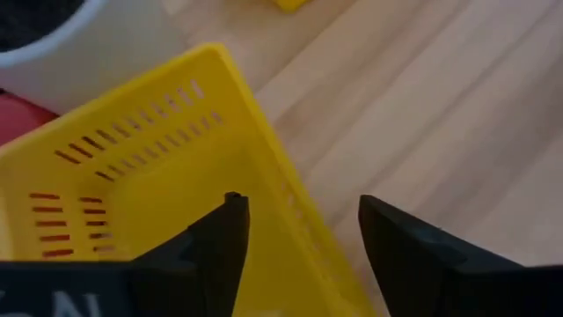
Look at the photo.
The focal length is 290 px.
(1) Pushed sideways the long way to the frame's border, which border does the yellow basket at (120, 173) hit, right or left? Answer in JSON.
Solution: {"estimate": "right"}
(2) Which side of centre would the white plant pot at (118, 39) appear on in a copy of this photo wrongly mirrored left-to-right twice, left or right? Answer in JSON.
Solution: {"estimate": "left"}
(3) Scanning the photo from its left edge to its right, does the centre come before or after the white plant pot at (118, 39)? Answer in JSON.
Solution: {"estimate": "after"}
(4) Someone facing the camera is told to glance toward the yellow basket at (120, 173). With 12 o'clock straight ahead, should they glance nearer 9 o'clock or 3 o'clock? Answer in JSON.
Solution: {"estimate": "3 o'clock"}
